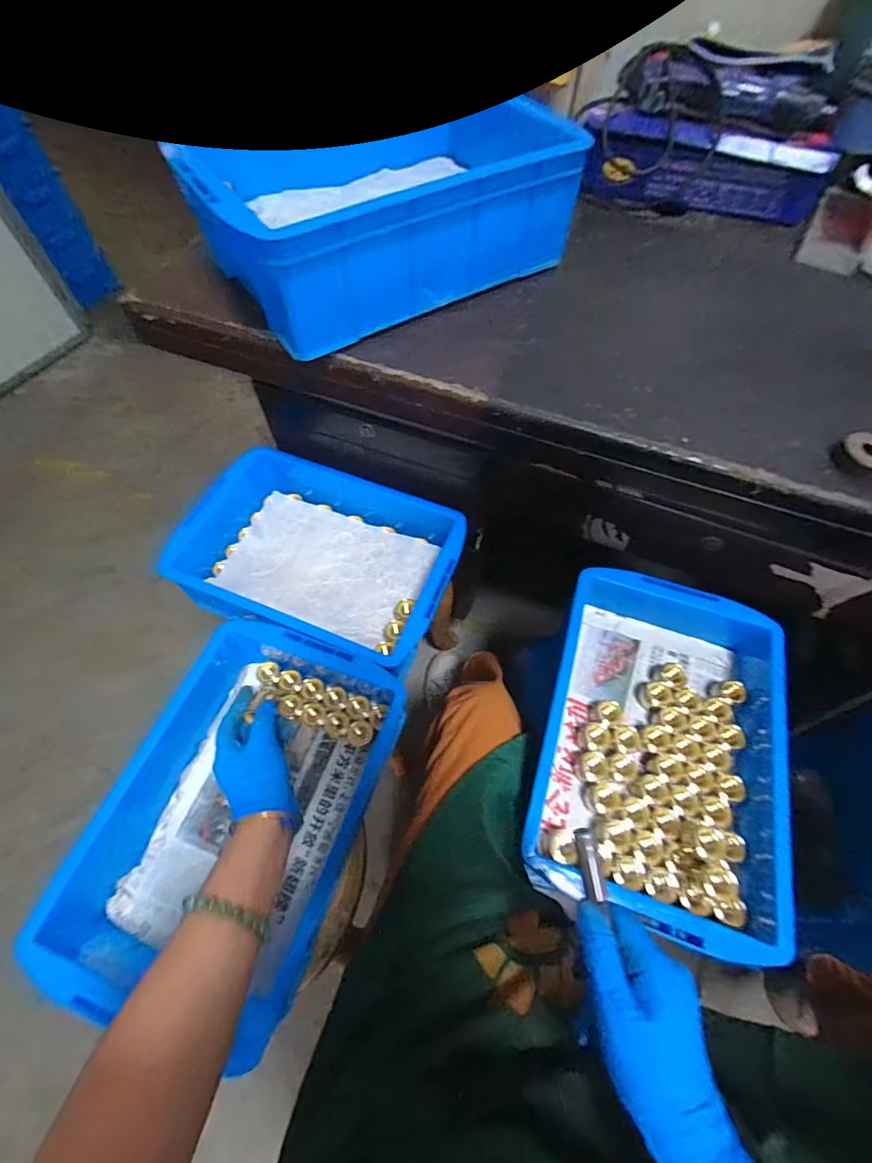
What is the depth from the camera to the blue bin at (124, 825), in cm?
50.1
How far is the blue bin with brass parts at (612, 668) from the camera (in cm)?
52.4
